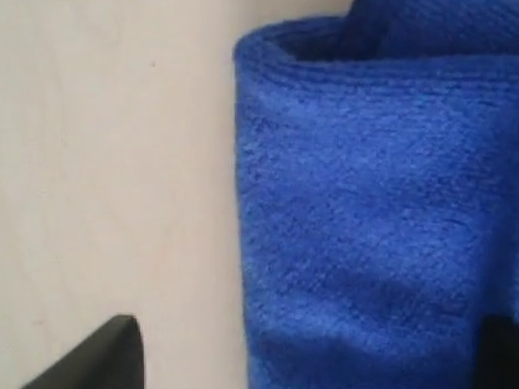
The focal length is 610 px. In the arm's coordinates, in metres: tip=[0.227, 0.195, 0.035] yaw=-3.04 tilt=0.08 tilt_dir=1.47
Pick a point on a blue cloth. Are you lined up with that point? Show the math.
Blue cloth: at (419, 221)
Where the gripper would land: (315, 328)
Offset right in the picture: about 0.019 m
Offset up in the picture: about 0.028 m
Picture right, in the arm's axes = (cos(yaw), sin(yaw)) = (cos(-3.04), sin(-3.04)) = (-0.995, -0.101)
Picture up, in the arm's axes = (-sin(yaw), cos(yaw)) = (0.101, -0.995)
Move = offset right * picture right + offset up * picture up = 0.019 * (-0.995, -0.101) + 0.028 * (0.101, -0.995) = (-0.016, -0.030) m
New position = tip + move = (0.227, 0.195) + (-0.016, -0.030) = (0.211, 0.165) m
Length of the move = sqrt((-0.016)^2 + (-0.030)^2) = 0.034 m
Lined up (within 0.02 m)? 0.034 >= 0.02, so no
